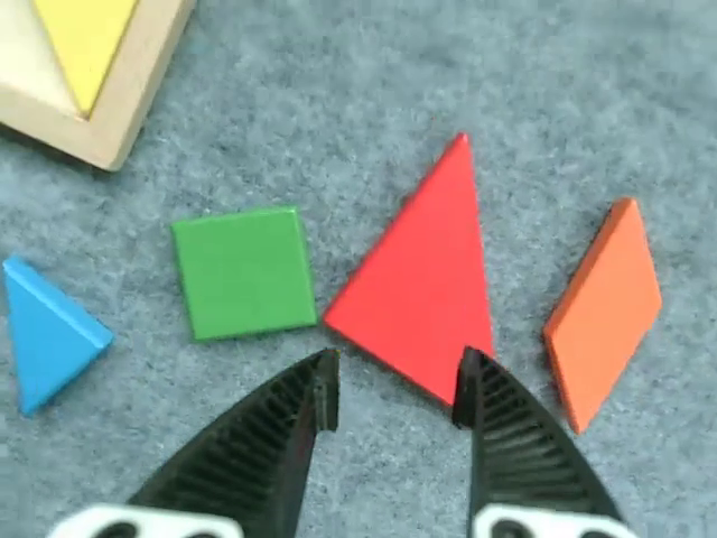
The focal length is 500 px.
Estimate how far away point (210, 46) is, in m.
0.140
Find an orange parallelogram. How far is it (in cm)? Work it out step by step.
Location: (605, 308)
Edge pixels: (564, 292), (643, 337)
Apparent size = √((643 - 564)² + (337 - 292)²) = 91 px
Physical size ≈ 2.9 cm
Distance = focal length × physical size / apparent size = 500 × 2.9 / 91 = 15.9 cm
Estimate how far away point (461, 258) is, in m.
0.153
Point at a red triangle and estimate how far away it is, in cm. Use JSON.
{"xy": [426, 270], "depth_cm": 15.2}
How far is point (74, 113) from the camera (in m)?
0.132
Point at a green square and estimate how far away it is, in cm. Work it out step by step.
Location: (244, 272)
Edge pixels: (182, 282), (309, 263)
Apparent size = √((309 - 182)² + (282 - 263)²) = 128 px
Physical size ≈ 3.6 cm
Distance = focal length × physical size / apparent size = 500 × 3.6 / 128 = 14.1 cm
